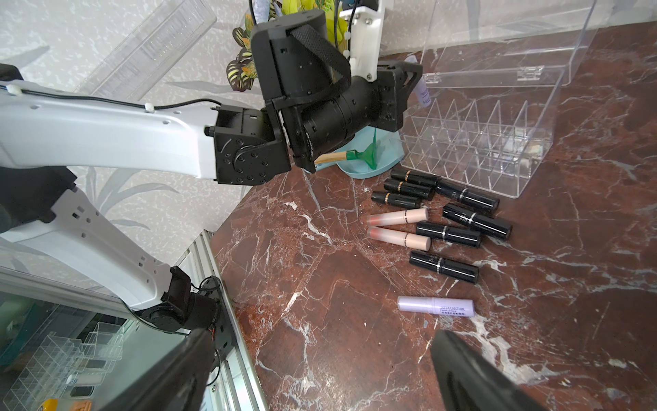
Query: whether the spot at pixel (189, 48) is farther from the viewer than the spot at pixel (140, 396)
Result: Yes.
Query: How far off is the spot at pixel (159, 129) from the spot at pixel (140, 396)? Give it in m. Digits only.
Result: 0.218
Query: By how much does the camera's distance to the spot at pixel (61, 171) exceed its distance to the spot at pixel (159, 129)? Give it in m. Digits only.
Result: 0.051
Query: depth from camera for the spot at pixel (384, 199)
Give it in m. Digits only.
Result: 0.383
